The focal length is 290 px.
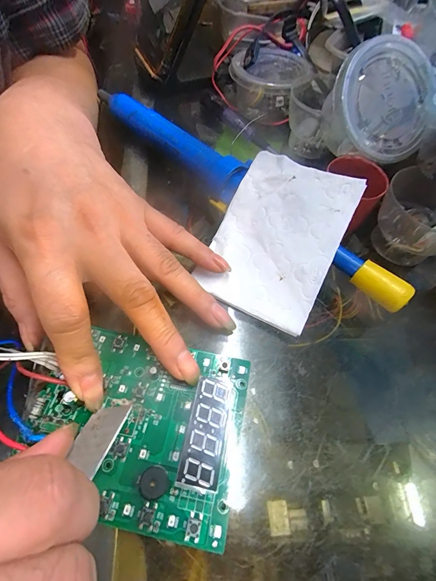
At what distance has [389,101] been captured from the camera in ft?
0.69

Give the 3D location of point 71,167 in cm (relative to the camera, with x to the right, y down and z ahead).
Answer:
(-8.4, -7.1, 16.8)

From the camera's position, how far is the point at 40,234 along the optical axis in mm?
145

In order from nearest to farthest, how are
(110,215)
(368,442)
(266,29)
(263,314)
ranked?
(110,215) < (263,314) < (368,442) < (266,29)

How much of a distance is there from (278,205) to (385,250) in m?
0.09

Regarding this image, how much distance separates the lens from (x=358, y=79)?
0.668 ft

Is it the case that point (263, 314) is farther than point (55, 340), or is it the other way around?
point (263, 314)

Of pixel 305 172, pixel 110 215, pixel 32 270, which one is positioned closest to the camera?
pixel 32 270

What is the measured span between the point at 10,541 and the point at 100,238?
4.98 inches

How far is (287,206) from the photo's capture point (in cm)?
21.0

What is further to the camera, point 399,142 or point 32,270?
point 399,142

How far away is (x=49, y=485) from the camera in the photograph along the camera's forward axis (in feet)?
0.28

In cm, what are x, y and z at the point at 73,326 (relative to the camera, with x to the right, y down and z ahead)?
(-7.0, 1.7, 14.2)

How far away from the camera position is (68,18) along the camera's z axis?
25.8 centimetres

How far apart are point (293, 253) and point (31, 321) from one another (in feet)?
0.56

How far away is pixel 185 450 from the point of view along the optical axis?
0.14 metres

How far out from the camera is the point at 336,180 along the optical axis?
0.21 m

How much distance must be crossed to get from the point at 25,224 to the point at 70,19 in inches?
9.36

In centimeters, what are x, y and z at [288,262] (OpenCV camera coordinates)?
(4.8, -1.9, 20.1)

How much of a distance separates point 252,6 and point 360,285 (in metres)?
0.33

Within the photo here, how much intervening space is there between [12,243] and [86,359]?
6.9 cm

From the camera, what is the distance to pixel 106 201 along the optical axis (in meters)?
0.17

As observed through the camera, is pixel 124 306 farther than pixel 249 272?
No
